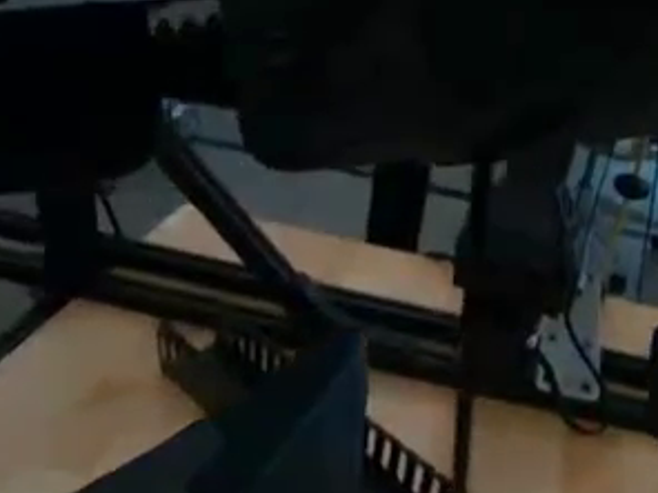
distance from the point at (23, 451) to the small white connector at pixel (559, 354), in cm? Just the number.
39.3
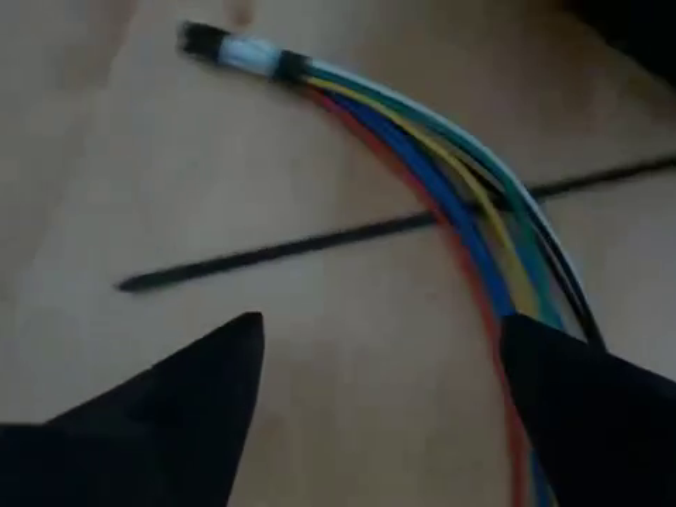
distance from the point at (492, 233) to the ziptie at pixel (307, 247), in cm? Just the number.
6.4
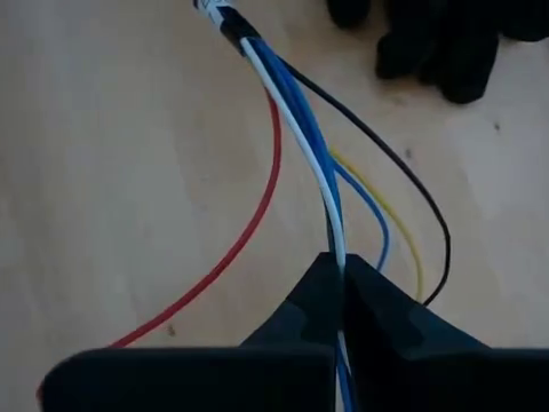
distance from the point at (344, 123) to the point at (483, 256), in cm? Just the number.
12.9
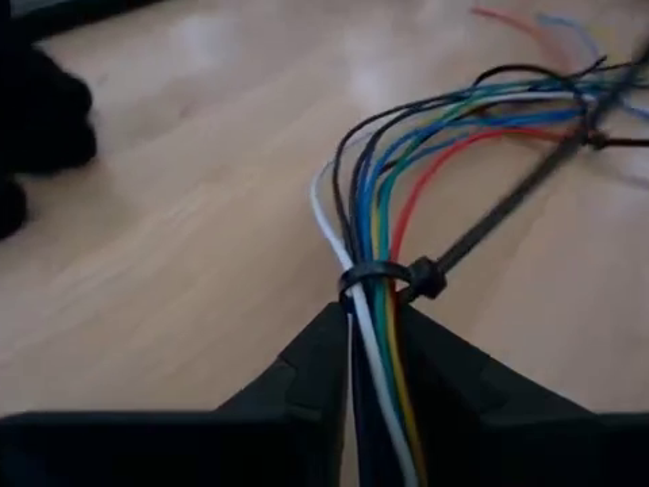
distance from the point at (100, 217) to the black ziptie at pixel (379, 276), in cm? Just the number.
13.1
